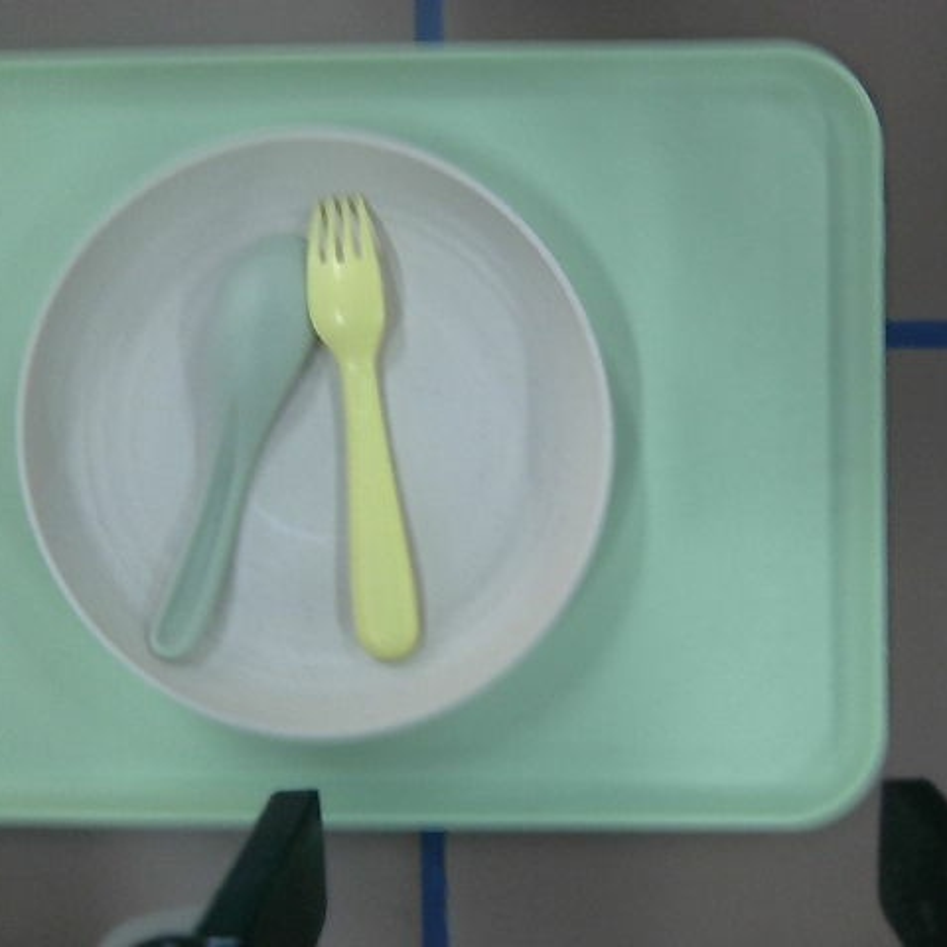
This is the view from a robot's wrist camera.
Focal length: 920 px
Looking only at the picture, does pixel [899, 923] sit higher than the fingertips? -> no
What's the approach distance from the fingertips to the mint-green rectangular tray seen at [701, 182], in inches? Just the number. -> 6.9
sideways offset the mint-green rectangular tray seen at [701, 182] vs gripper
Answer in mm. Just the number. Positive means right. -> 47
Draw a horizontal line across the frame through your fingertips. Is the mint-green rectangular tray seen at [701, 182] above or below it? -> above
